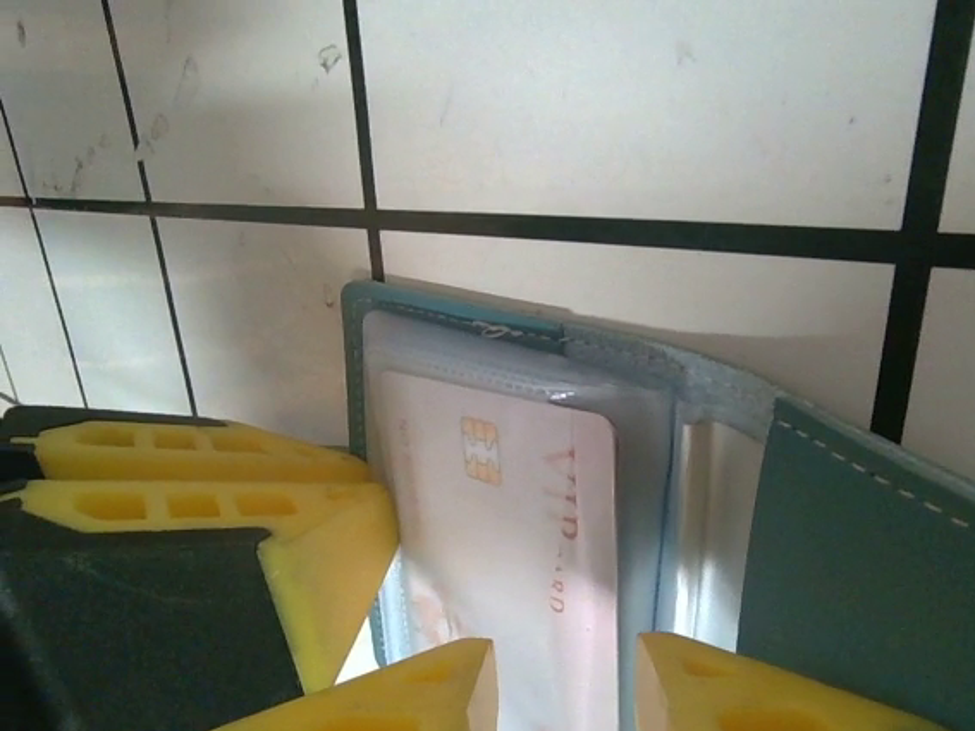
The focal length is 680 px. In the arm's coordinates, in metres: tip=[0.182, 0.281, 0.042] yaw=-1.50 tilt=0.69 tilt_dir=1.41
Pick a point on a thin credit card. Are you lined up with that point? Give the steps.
Thin credit card: pixel (502, 480)
Spot straight below the gripper: (669, 581)
Error right in the image ≈ -0.031 m
Error up in the image ≈ 0.013 m
Image right, in the arm's axes = (cos(yaw), sin(yaw)) = (cos(-1.50), sin(-1.50)) = (0.071, -0.997)
Image up, in the arm's axes = (-sin(yaw), cos(yaw)) = (0.997, 0.071)
Move = error right × image right + error up × image up = -0.031 × (0.071, -0.997) + 0.013 × (0.997, 0.071) = (0.011, 0.032) m
New position = tip + move = (0.182, 0.281) + (0.011, 0.032) = (0.193, 0.313) m
Length of the move = √(0.011² + 0.032²) = 0.034 m
Lined up (within 0.02 m)? 0.034 ≥ 0.02, so no
